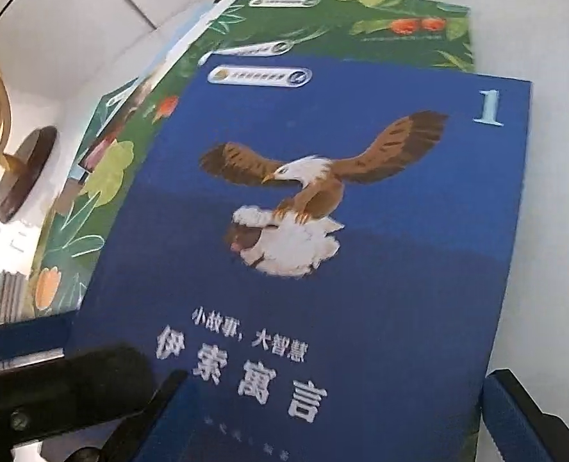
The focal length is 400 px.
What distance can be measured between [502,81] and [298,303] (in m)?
0.129

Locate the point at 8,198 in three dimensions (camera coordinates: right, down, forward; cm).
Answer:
(-34.4, -4.8, 40.0)

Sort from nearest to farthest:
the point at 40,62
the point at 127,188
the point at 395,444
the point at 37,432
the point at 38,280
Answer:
the point at 37,432
the point at 395,444
the point at 127,188
the point at 38,280
the point at 40,62

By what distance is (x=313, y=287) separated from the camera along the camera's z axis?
0.443ft

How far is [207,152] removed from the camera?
7.16 inches

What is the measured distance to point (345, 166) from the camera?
152 millimetres

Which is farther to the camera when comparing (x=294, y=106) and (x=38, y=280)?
(x=38, y=280)

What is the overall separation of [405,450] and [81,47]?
53.5cm

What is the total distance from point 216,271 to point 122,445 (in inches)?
3.29

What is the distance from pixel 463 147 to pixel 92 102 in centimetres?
41.7

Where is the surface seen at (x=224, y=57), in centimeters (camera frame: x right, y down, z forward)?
(-3.7, -10.1, 21.3)

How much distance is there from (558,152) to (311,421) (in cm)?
14.1

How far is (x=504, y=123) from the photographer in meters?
0.136

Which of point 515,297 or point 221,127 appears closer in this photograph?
point 515,297

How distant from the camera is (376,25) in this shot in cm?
19.3

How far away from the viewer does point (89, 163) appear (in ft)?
0.833

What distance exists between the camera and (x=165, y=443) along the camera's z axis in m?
0.088

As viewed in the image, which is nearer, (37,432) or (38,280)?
(37,432)

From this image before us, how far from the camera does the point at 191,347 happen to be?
14.3cm

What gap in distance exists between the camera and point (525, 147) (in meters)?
0.129

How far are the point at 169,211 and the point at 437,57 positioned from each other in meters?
0.145

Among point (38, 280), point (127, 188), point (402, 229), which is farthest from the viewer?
point (38, 280)

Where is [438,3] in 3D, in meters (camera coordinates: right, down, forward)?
(0.085, -0.138, 0.192)
